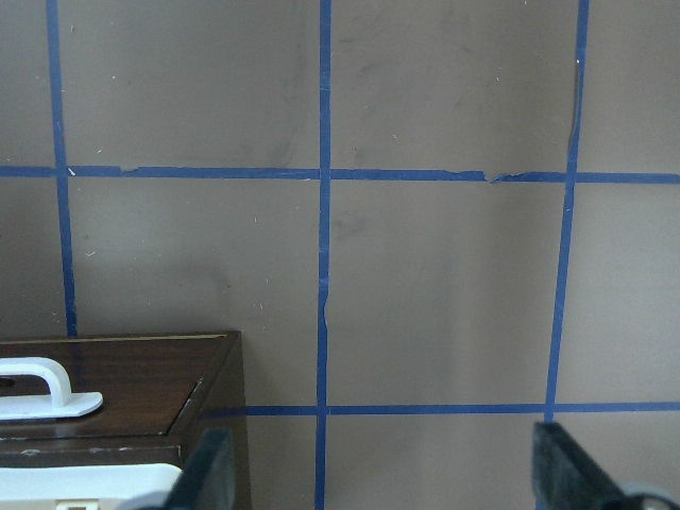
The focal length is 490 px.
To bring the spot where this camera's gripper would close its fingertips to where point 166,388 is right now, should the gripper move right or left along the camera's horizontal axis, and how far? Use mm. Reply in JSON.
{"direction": "left", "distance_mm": 141}

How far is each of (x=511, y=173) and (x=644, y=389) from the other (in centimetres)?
27.2

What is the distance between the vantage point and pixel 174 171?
460 millimetres

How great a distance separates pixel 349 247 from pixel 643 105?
1.022ft

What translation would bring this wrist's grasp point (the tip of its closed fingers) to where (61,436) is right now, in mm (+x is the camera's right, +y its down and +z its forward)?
(-183, 52, 139)

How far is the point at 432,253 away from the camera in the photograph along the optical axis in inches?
19.02

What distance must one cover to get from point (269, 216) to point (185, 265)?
9.4 cm

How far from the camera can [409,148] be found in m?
0.47

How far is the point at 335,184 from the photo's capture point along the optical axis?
1.536ft

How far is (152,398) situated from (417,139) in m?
0.32

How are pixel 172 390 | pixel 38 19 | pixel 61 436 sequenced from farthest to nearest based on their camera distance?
1. pixel 38 19
2. pixel 172 390
3. pixel 61 436

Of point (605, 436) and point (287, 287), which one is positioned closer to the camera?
point (287, 287)

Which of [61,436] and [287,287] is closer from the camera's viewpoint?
[61,436]

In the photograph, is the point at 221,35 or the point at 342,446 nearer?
the point at 221,35

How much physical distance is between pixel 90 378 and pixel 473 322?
34.7 cm

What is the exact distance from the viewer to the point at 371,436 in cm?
51.1

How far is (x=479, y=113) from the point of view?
463mm

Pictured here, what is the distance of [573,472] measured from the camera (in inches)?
4.65

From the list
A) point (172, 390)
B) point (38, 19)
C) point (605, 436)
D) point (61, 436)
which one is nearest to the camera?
point (61, 436)

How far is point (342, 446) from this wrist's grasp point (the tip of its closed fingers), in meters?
0.38

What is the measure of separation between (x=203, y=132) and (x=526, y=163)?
0.31 meters

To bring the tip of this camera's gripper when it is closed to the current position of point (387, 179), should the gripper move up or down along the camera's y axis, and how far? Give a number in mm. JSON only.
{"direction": "up", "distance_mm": 132}

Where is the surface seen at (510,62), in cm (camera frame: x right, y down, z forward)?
(15.7, -18.1, 45.6)

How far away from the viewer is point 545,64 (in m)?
0.46

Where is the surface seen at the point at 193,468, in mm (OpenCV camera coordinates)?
(-36, 52, 122)

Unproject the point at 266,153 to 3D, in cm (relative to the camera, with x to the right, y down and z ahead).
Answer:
(-7.0, -9.7, 46.1)

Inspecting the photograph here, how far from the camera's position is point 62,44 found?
0.44m
